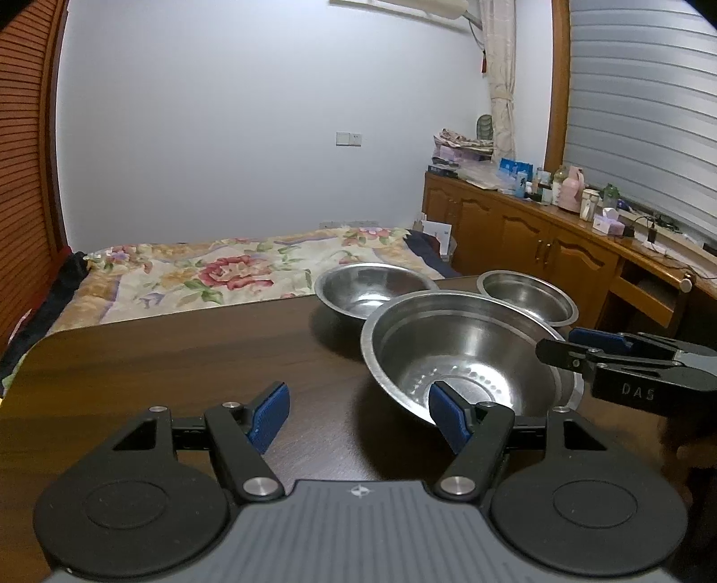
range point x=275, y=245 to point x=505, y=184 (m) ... 1.25
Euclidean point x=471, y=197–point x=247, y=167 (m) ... 1.31
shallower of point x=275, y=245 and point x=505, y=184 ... point x=275, y=245
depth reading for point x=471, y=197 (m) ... 1.77
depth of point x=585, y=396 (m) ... 0.27
